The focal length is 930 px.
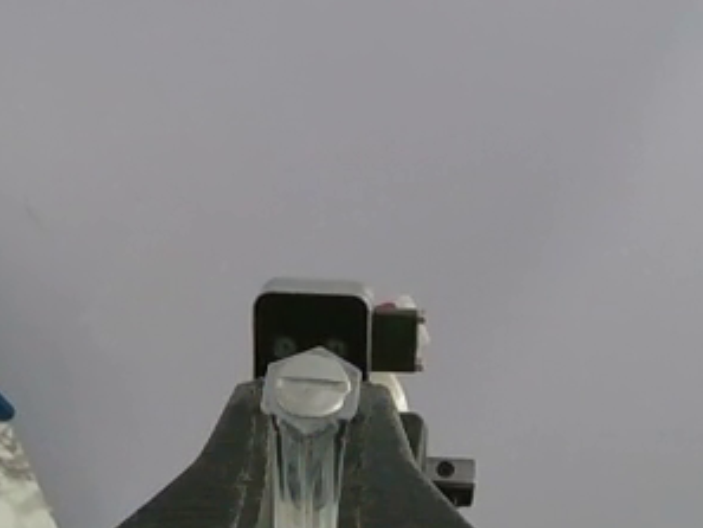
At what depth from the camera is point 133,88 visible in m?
0.778

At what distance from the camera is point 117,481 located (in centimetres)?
75.6

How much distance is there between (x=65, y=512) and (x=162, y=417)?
0.113 meters

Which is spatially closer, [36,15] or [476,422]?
[476,422]

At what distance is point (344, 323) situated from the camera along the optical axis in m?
0.327

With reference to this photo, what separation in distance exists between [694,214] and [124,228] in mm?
460

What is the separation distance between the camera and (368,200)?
75.3 cm

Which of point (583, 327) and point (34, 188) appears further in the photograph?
point (34, 188)

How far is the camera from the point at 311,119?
761 millimetres

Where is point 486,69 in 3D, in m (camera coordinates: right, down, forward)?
(0.109, -0.156, 0.750)

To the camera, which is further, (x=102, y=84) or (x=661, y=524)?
(x=102, y=84)

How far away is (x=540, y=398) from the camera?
729mm

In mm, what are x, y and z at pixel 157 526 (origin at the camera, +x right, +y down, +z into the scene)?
(-19, 25, 88)

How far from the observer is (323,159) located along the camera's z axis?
75.8cm

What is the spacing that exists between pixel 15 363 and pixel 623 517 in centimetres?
50.8

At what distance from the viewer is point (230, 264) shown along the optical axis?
760 mm

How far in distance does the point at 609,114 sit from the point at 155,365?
419 millimetres

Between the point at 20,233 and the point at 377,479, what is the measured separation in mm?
734

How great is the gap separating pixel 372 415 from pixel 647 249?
0.644 meters

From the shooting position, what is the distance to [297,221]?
2.484ft

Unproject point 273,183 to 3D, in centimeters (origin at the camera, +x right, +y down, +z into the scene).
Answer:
(-6.4, -6.5, 76.1)
